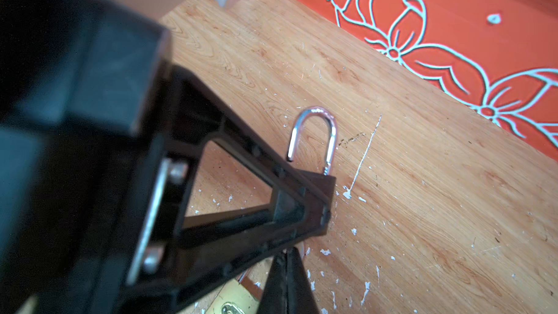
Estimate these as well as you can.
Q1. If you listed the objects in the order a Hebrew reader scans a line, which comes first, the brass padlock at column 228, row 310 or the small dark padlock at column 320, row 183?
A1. the small dark padlock

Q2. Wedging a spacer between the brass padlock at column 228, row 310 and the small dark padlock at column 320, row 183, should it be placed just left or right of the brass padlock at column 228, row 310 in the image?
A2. right

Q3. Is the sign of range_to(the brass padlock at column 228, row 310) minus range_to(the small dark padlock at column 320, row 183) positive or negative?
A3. positive

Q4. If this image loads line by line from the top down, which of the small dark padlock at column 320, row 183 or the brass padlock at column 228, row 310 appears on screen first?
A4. the small dark padlock

